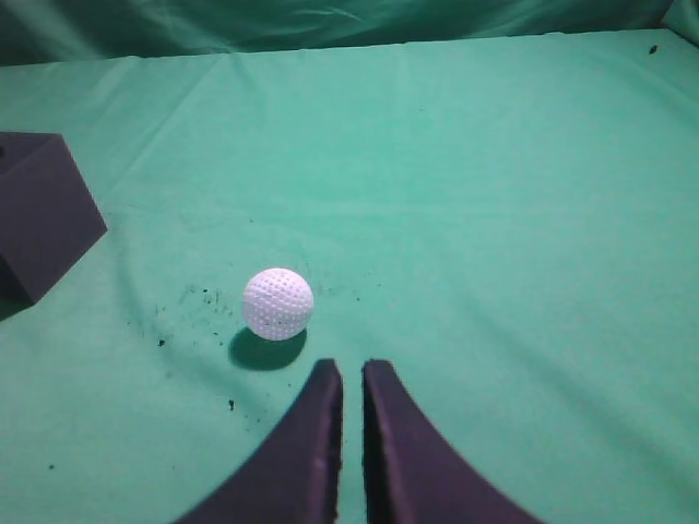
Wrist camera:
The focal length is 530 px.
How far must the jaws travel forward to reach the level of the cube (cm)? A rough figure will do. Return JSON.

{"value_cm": 22}

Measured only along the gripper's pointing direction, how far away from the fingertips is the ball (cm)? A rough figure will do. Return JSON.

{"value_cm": 14}

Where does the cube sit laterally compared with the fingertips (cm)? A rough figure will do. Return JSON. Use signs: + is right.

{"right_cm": -19}

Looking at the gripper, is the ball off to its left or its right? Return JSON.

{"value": "left"}

